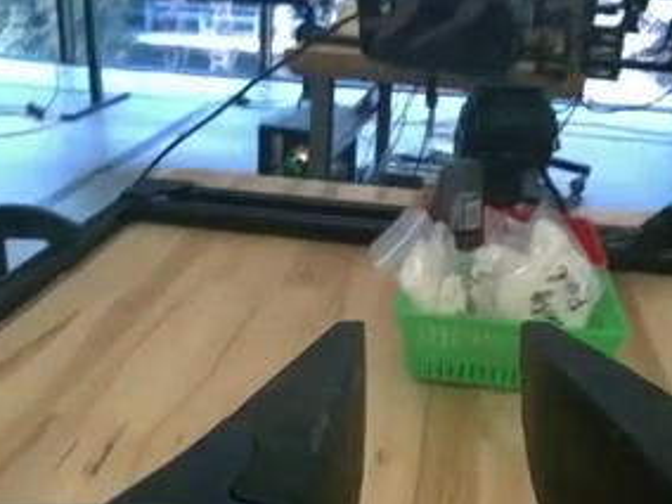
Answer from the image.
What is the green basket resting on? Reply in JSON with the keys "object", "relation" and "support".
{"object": "green basket", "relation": "on", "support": "wooden table"}

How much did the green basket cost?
The photo can't show that.

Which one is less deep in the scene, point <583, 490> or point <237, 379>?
point <583, 490>

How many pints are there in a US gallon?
8 pints

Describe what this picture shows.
Two dark gripper fingers reach over a light wooden tabletop towards a green plastic basket filled with clear bags of white items, with a desk, an office chair and large windows behind.

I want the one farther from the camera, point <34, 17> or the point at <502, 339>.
point <34, 17>

